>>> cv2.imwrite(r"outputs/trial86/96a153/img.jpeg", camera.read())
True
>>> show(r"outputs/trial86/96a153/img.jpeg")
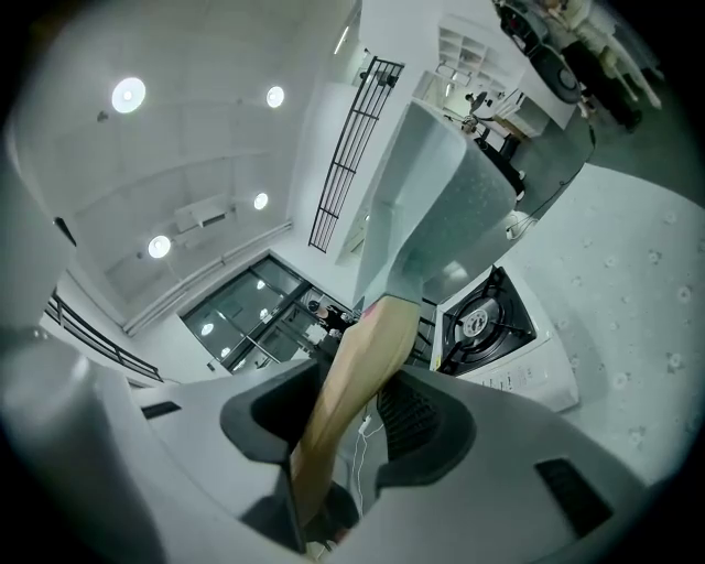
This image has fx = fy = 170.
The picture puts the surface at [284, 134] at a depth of 4.07 m.
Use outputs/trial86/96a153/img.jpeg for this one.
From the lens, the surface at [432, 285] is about 2.87 m away.
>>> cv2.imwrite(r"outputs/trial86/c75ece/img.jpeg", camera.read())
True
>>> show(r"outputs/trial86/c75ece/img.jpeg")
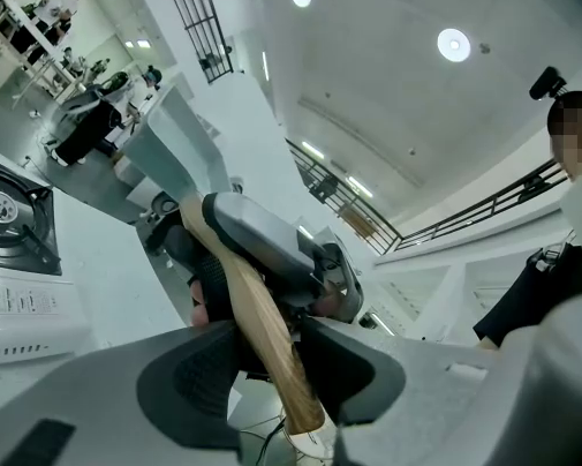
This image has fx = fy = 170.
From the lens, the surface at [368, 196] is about 6.98 m away.
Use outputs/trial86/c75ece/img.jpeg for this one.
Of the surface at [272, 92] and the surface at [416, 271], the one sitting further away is the surface at [272, 92].
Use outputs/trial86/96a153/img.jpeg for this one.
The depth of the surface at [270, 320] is 4.44 m.
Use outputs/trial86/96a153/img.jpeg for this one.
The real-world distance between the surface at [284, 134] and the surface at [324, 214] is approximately 2.95 m.
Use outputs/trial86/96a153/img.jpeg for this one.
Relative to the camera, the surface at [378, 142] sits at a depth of 3.40 m.
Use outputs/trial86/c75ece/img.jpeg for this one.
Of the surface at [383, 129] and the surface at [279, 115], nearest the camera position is the surface at [383, 129].
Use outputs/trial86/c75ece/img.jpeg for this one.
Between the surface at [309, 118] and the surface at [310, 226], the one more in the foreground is the surface at [310, 226].
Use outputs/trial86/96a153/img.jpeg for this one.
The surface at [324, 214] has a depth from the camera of 5.46 m.
